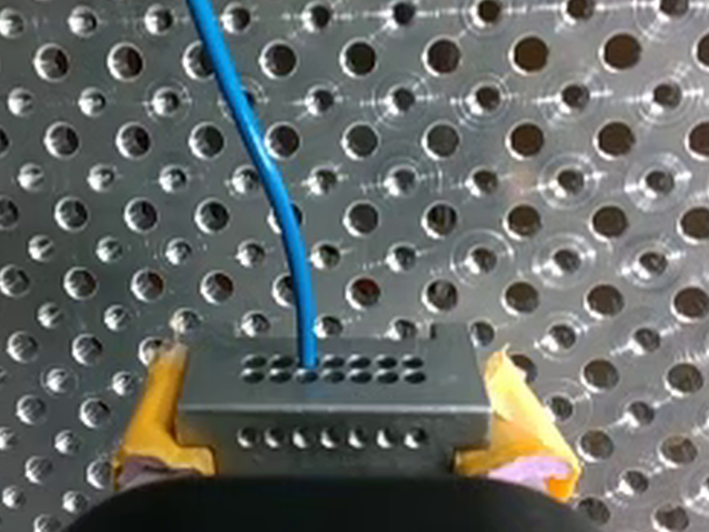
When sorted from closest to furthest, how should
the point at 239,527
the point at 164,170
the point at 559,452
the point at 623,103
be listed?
1. the point at 239,527
2. the point at 559,452
3. the point at 623,103
4. the point at 164,170

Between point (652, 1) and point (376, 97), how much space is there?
0.07 metres

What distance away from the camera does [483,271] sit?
224 millimetres

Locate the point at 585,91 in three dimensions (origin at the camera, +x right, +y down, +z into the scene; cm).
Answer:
(5.4, -4.1, 20.7)

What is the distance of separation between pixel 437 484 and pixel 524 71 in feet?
0.46

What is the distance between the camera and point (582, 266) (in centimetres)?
21.9

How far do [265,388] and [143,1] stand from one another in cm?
12.9

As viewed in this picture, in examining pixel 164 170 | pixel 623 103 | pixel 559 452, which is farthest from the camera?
pixel 164 170

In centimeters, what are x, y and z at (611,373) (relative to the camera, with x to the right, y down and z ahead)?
(6.6, 2.8, 22.9)

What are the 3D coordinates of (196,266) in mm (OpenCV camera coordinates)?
(-43, 0, 235)

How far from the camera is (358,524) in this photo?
0.08 metres

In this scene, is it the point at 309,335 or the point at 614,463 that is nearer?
the point at 309,335

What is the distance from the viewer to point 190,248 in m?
0.24

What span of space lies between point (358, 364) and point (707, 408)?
0.13 meters

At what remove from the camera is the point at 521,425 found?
12.6 centimetres

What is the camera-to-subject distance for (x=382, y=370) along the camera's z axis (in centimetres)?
12.8

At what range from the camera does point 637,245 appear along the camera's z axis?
216mm

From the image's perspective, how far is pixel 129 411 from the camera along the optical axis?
0.828ft

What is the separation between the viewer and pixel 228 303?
0.24m

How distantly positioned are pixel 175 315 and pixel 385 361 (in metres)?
0.12

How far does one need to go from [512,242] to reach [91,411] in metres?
0.13

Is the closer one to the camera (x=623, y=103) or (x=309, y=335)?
(x=309, y=335)
